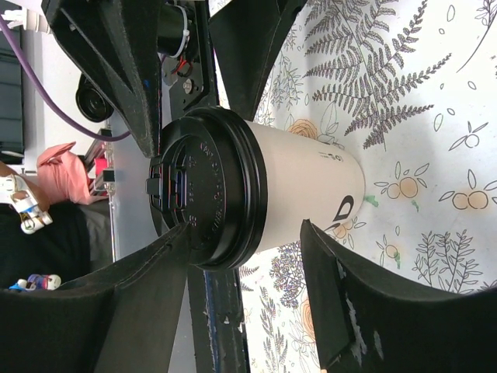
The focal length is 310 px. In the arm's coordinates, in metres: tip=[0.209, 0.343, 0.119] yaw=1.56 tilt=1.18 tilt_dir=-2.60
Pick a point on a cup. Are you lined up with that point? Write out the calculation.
Cup: pixel (237, 178)
Going straight down, the gripper lands at: (245, 229)
Error right in the picture: about 0.009 m (as if seen from straight overhead; perspective puts the point's pixel left of the landing spot)
Error up in the picture: about 0.023 m
Picture right, in the arm's axes = (cos(yaw), sin(yaw)) = (cos(1.56), sin(1.56)) = (0.011, 1.000)
Picture up, in the arm's axes = (-sin(yaw), cos(yaw)) = (-1.000, 0.011)
Move = error right * picture right + error up * picture up = 0.009 * (0.011, 1.000) + 0.023 * (-1.000, 0.011) = (-0.023, 0.009) m
Target = tip + move = (0.209, 0.343) + (-0.023, 0.009) = (0.186, 0.352) m
Distance to move = sqrt((-0.023)^2 + 0.009^2) = 0.025 m
Lined up (within 0.02 m)? 0.025 >= 0.02, so no
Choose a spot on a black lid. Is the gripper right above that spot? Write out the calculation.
Black lid: pixel (207, 182)
Going straight down, the gripper lands at: (245, 229)
Error right in the picture: about -0.006 m
Error up in the picture: about 0.022 m
Picture right, in the arm's axes = (cos(yaw), sin(yaw)) = (cos(1.56), sin(1.56)) = (0.011, 1.000)
Picture up, in the arm's axes = (-sin(yaw), cos(yaw)) = (-1.000, 0.011)
Move = error right * picture right + error up * picture up = -0.006 * (0.011, 1.000) + 0.022 * (-1.000, 0.011) = (-0.022, -0.006) m
Target = tip + move = (0.209, 0.343) + (-0.022, -0.006) = (0.187, 0.337) m
Distance to move = sqrt((-0.022)^2 + (-0.006)^2) = 0.023 m
Lined up (within 0.02 m)? 0.023 >= 0.02, so no
